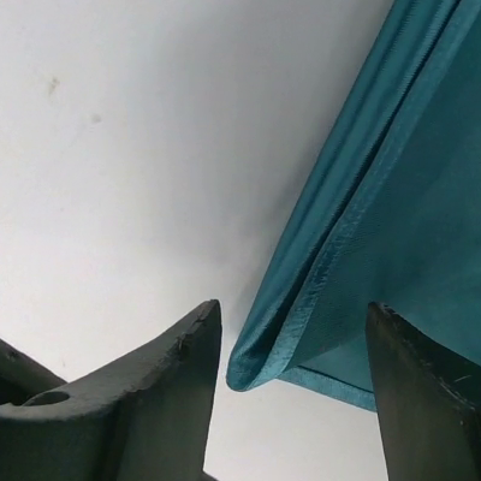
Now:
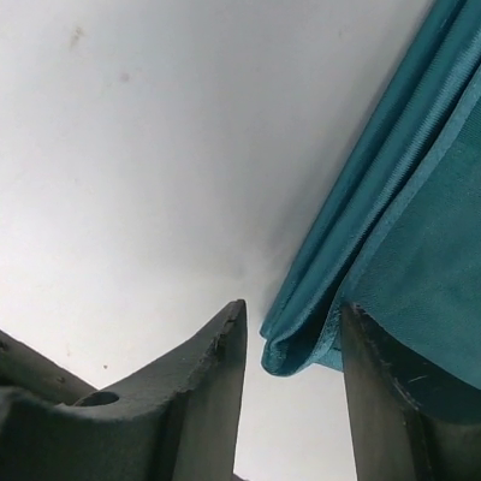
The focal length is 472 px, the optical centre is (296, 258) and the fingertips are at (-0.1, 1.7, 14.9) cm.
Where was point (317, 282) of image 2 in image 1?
[277, 292]
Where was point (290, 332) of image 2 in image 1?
[249, 345]
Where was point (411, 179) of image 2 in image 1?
[359, 189]
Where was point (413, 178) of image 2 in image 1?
[360, 189]
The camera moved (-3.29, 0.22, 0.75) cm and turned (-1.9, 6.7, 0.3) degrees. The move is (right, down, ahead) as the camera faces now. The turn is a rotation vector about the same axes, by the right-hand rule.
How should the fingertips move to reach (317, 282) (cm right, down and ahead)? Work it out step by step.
Same point in image 1: (277, 292)
Lens distortion: small
Without the rotation = (277, 292) rotated by (1.9, -6.7, -0.3) degrees = (221, 277)
Shift in x = 221 - 317 = -96 px
Pixels from centre = 221 - 296 = -75 px
Depth = (focal length * move right - pixels from centre * move ahead) / shift = (472 * (-3.29) - (-75) * 0.75) / (-96) = (-1552.88 - (-56.25)) / (-96) = -1496.63 / (-96) = 15.6 cm
Right of the camera = (x - centre x) * depth / focal length = (317 - 296) * 15.6 / 472 = 0.7 cm
Down from the camera = (y - centre y) * depth / focal length = (282 - 258) * 15.6 / 472 = 0.8 cm
Offset = (right, down, depth) - fingertips = (0.7, 0.8, 15.6) - (-0.1, 1.7, 14.9) = (0.8, -0.9, 0.7) cm
If I closed now, would that point be between the fingertips? maybe
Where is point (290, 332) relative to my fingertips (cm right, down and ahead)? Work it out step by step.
Same point in image 1: (249, 345)
Lens distortion: small
Without the rotation = (249, 345) rotated by (1.9, -6.7, -0.3) degrees = (193, 331)
Shift in x = 193 - 290 = -97 px
Pixels from centre = 193 - 296 = -103 px
Depth = (focal length * move right - pixels from centre * move ahead) / shift = (472 * (-3.29) - (-103) * 0.75) / (-97) = (-1552.88 - (-77.25)) / (-97) = -1475.63 / (-97) = 15.2 cm
Right of the camera = (x - centre x) * depth / focal length = (290 - 296) * 15.2 / 472 = -0.2 cm
Down from the camera = (y - centre y) * depth / focal length = (332 - 258) * 15.2 / 472 = 2.4 cm
Offset = (right, down, depth) - fingertips = (-0.2, 2.4, 15.2) - (-0.1, 1.7, 14.9) = (-0.1, 0.7, 0.3) cm
If I closed now, would that point be between the fingertips? yes
